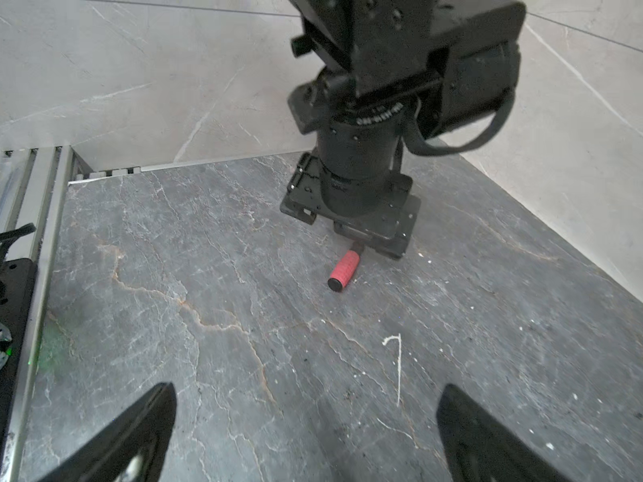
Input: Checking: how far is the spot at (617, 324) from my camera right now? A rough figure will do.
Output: 37 cm
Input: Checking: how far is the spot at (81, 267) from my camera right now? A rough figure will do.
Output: 28 cm
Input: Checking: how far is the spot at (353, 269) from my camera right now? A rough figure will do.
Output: 33 cm
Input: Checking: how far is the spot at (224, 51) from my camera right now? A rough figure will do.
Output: 42 cm
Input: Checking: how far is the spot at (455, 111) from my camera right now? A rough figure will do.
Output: 16 cm
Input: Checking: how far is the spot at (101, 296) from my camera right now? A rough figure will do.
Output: 27 cm
